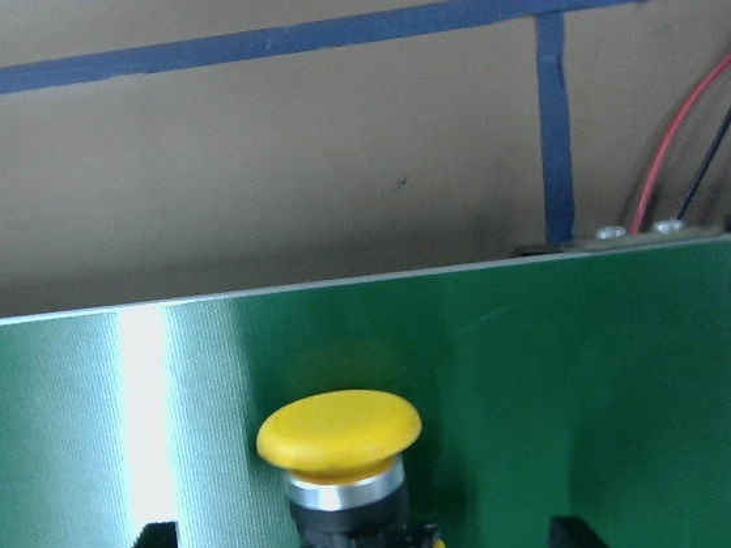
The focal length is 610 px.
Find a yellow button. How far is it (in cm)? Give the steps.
Location: (340, 437)
Opposite edges: (257, 448), (420, 425)
Apparent size = sqrt((420 - 257)**2 + (448 - 425)**2) = 165 px
True size ~ 4.2 cm
Depth = focal length * true size / apparent size = 610 * 4.2 / 165 = 15.5 cm
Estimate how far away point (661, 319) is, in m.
0.15
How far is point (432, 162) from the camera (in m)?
0.23
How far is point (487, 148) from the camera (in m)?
0.22
